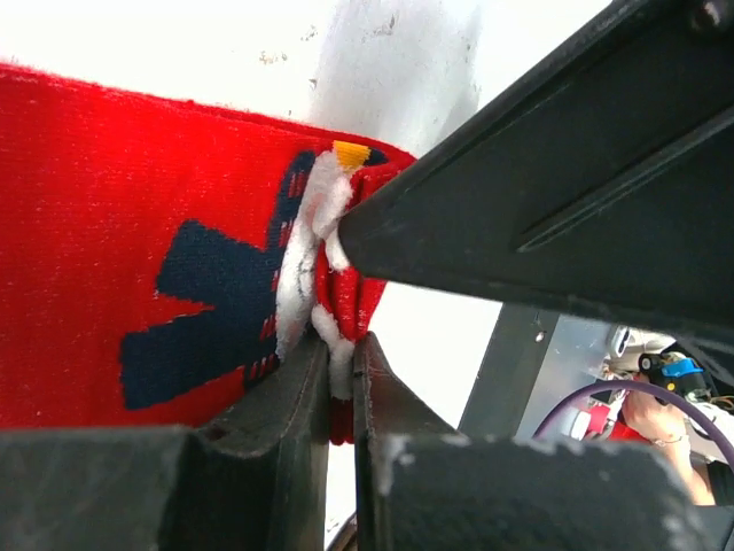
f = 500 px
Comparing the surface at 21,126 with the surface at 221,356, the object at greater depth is the surface at 221,356.
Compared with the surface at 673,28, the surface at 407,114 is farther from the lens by 7.4 cm.
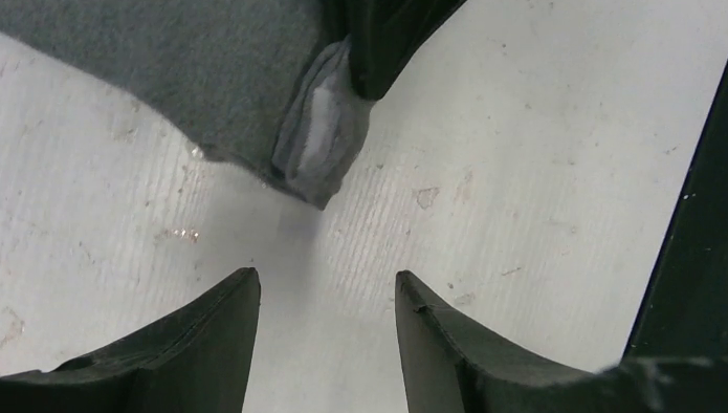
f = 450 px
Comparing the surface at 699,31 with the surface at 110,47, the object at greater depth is the surface at 699,31.
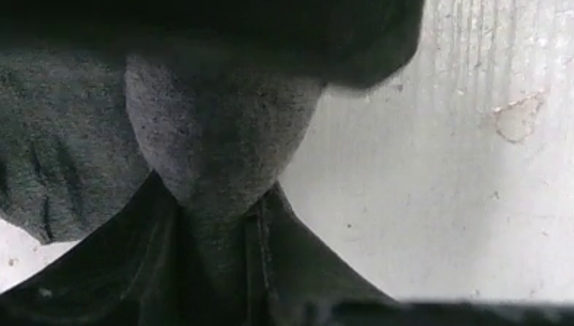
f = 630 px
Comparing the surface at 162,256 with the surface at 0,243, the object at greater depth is the surface at 0,243.
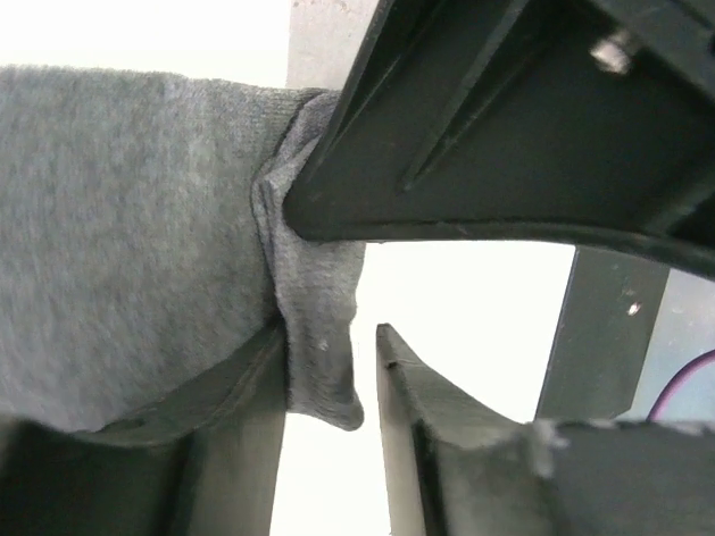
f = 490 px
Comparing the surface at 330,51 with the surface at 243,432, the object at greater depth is the surface at 330,51.
